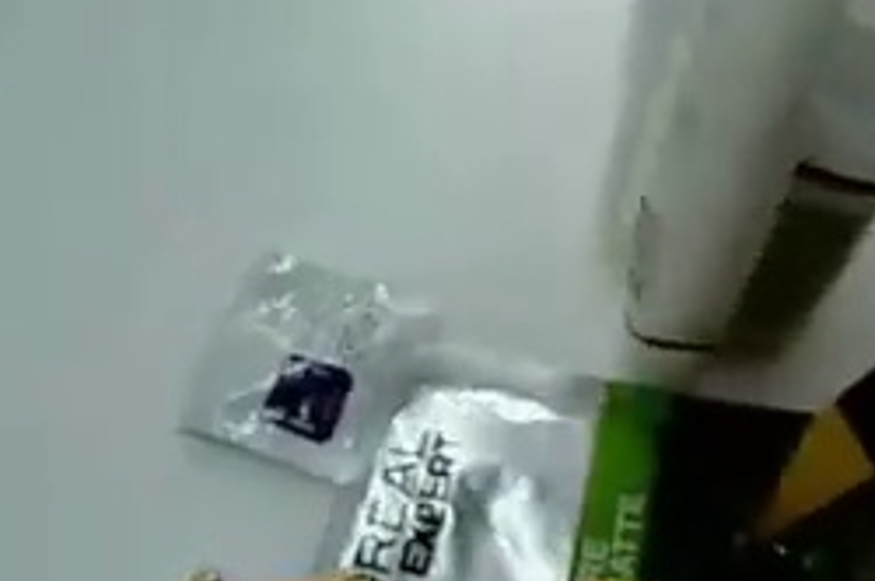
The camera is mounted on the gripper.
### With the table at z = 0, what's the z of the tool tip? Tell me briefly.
The tips are 2.3 in up.

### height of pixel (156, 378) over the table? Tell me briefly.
It's 0.0 in up.

